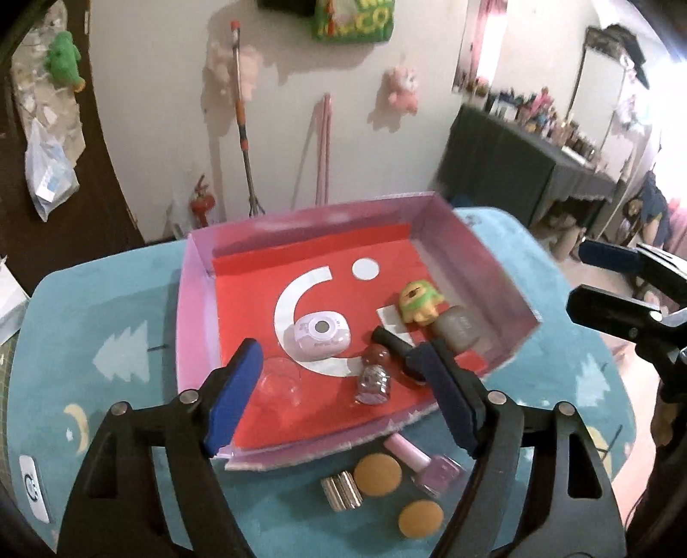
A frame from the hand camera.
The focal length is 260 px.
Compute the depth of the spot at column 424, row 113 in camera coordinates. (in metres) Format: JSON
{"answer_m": 1.172}
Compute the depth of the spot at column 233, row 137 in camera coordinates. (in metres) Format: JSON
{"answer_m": 1.008}
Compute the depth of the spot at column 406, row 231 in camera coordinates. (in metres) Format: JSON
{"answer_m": 0.346}
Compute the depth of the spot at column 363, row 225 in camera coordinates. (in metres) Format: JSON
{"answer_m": 0.329}
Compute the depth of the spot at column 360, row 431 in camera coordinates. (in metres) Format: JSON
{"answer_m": 0.185}
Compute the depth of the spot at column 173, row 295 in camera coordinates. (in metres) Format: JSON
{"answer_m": 0.276}
